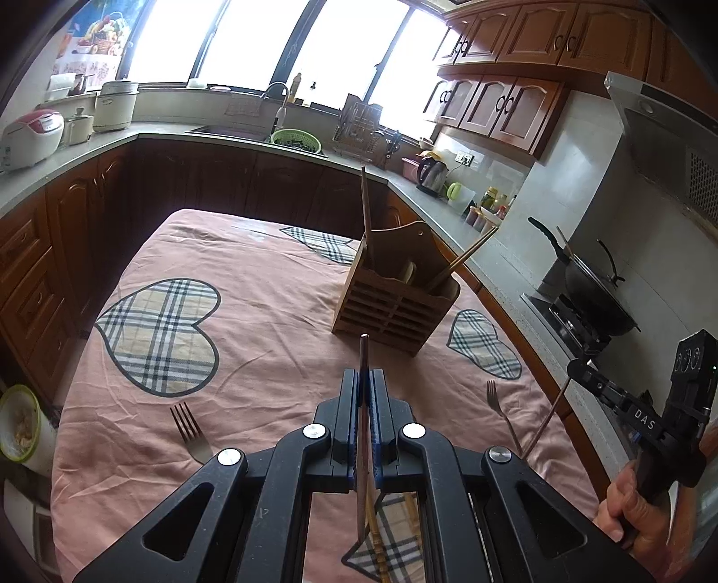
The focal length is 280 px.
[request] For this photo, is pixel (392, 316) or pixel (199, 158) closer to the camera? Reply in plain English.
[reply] Pixel (392, 316) is closest.
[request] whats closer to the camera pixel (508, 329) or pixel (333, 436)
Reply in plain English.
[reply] Pixel (333, 436) is closer.
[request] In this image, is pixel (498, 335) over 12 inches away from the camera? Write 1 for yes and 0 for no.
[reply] 1
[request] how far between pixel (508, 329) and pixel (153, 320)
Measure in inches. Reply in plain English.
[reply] About 30.3 inches.
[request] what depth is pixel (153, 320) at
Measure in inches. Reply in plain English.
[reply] Depth: 12.4 inches.
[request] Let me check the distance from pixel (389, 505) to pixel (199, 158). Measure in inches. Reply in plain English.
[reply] 63.5 inches
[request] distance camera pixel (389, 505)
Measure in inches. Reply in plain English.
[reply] 10.2 inches or so.
